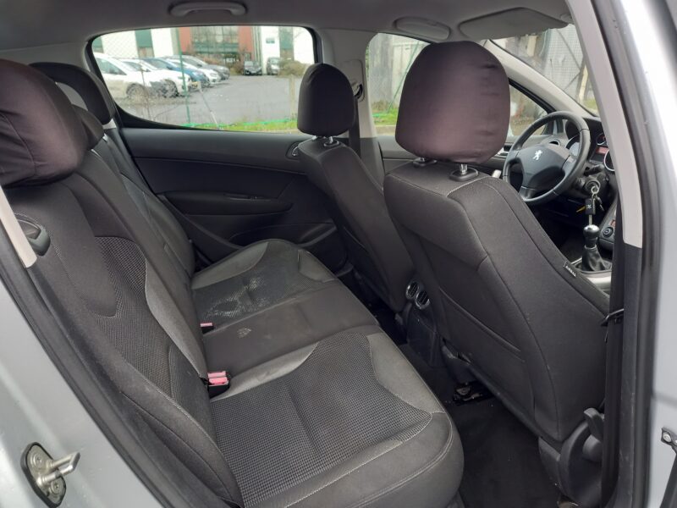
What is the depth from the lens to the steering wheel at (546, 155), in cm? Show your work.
Edge pixels: (587, 123), (518, 193)
Actual size parallel to the image plane ≈ 37.4 cm
Apparent size = √((587 - 518)² + (193 - 123)²) = 98 px
Focal length ≈ 490 px
Depth = focal length × actual size / apparent size = 490 × 37.4 / 98 = 187.0 cm
